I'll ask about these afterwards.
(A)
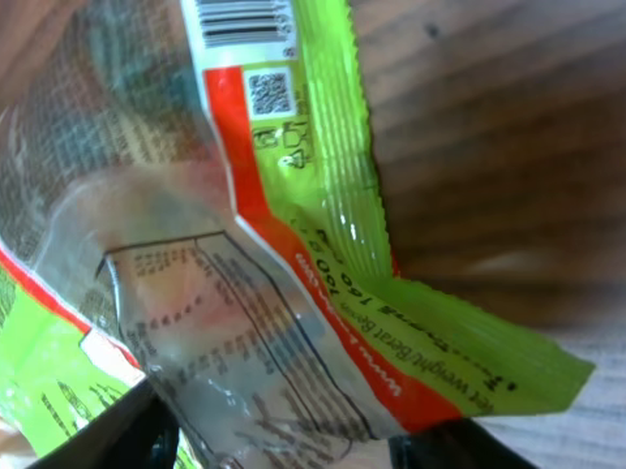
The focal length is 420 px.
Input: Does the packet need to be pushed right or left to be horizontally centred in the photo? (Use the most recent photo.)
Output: right
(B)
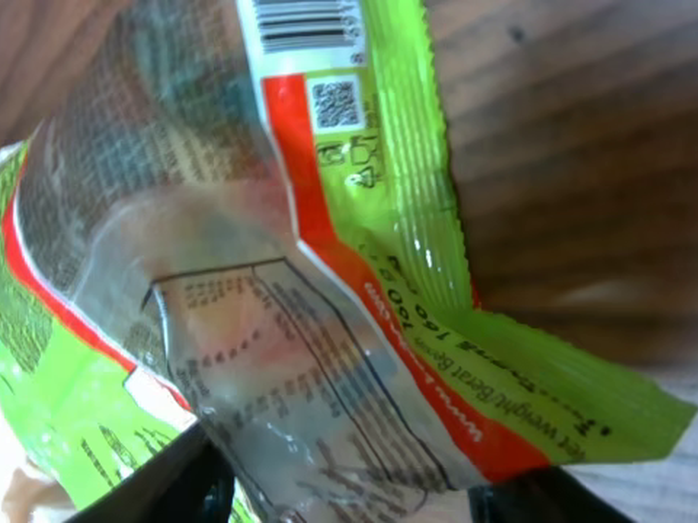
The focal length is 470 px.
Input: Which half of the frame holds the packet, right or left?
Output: left
